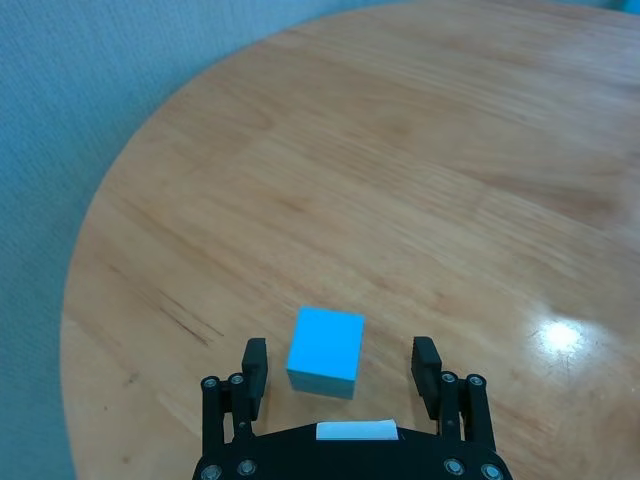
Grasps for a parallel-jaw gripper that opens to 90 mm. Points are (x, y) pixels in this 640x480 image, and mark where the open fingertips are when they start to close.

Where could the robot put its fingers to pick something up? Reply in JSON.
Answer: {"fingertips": [[275, 351], [382, 369]]}

